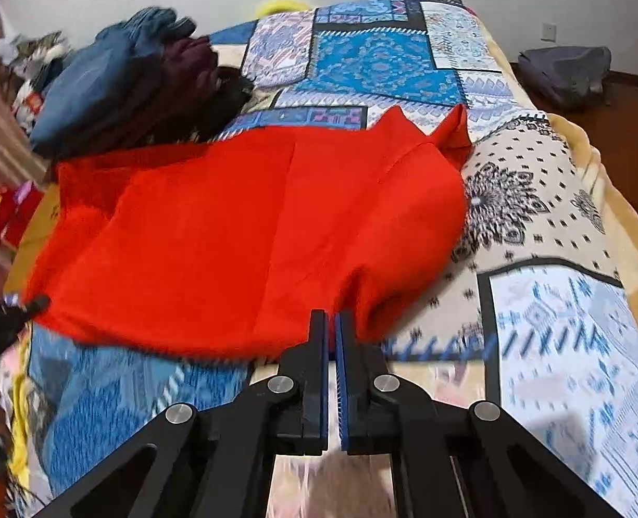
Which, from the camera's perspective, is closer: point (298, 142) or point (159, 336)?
point (159, 336)

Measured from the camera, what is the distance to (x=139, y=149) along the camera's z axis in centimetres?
33.8

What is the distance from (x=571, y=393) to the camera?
0.342 ft

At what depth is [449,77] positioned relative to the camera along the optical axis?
1.363ft

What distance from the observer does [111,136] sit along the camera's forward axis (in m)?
0.323

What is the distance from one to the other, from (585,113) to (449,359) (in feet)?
4.743

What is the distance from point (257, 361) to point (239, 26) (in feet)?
2.613

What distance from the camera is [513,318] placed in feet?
0.451

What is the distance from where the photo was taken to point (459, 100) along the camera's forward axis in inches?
15.16

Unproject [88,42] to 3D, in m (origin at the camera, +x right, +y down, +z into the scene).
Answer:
(-1.314, -1.189, 1.134)

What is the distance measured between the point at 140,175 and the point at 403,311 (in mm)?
330

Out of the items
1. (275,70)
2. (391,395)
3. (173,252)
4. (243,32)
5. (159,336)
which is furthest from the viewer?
(243,32)

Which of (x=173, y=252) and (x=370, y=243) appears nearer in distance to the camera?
(x=370, y=243)

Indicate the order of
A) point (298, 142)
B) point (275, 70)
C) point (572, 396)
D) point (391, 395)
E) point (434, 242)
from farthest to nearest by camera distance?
point (275, 70) → point (298, 142) → point (434, 242) → point (572, 396) → point (391, 395)

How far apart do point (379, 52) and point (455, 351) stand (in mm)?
541

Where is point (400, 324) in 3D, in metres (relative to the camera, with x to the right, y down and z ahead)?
(0.042, 0.034, 0.161)

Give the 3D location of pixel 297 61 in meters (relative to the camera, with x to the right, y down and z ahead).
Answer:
(-0.043, -0.367, 0.515)

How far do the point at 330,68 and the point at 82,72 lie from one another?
0.423 meters

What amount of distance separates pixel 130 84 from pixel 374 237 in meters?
0.328

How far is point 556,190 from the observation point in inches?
7.43

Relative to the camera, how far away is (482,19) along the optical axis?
3.209 feet

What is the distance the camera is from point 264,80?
20.88 inches

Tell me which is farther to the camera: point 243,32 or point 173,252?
point 243,32
